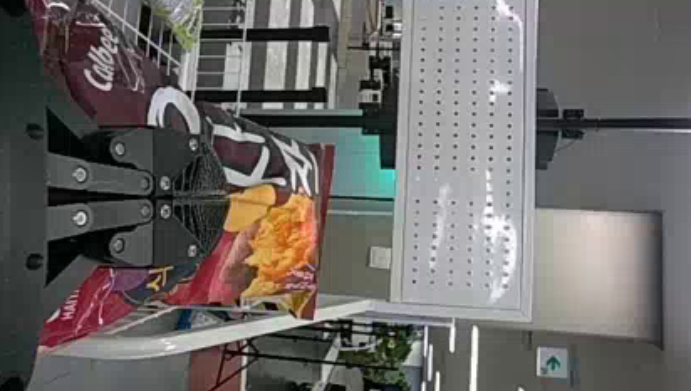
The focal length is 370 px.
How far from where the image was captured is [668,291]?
188.0cm

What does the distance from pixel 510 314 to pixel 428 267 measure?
12.5 centimetres

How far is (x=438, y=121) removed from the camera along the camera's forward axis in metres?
0.531

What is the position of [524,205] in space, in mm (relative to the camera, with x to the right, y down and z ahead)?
(249, 14, 502)

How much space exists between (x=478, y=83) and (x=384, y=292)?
178.6 centimetres

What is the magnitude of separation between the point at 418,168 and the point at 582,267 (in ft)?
6.441

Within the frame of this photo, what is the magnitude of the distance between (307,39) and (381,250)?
1.232 metres

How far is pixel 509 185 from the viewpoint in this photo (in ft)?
1.667

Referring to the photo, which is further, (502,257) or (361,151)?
(361,151)

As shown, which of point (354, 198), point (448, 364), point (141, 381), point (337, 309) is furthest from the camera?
point (448, 364)

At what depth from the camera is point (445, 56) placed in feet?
1.779

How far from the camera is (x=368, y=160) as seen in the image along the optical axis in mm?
2277

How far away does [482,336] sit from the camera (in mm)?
3010

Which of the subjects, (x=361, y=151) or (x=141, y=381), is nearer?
(x=141, y=381)

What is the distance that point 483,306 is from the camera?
0.496 metres

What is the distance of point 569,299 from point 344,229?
1330mm

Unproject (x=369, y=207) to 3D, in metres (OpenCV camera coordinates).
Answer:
(0.151, 0.072, 2.243)

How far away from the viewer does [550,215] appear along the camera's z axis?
2.043m

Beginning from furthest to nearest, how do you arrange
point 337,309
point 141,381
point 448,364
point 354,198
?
point 448,364
point 354,198
point 141,381
point 337,309

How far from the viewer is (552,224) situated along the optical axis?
2.040 metres

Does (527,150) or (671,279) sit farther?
(671,279)

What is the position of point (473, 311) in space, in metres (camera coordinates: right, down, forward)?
(0.176, 0.159, 0.495)

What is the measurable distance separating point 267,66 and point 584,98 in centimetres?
269.6
